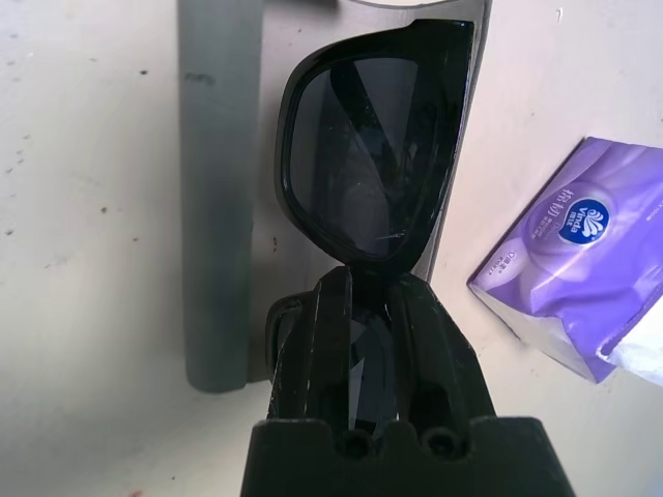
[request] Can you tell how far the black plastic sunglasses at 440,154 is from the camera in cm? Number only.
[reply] 10.7
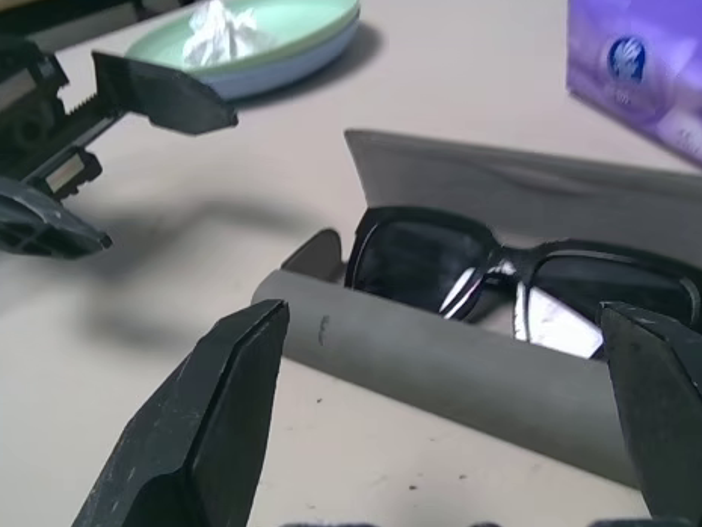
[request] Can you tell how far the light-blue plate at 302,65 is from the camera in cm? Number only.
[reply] 41.7
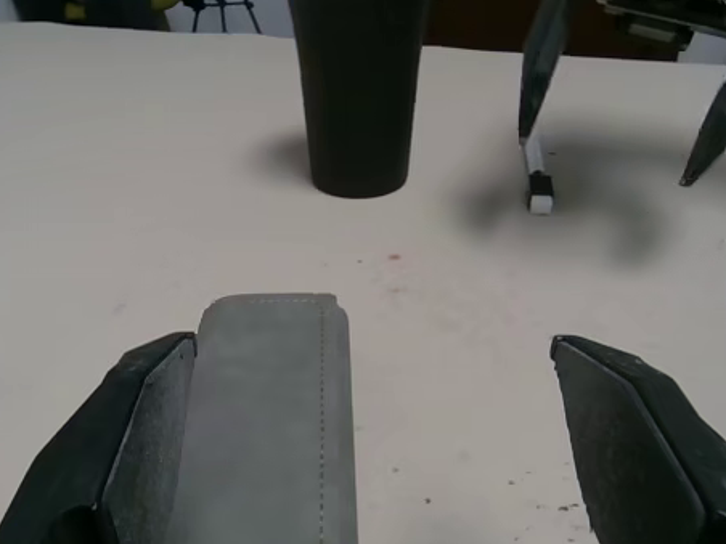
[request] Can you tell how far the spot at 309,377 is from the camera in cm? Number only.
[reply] 20.6
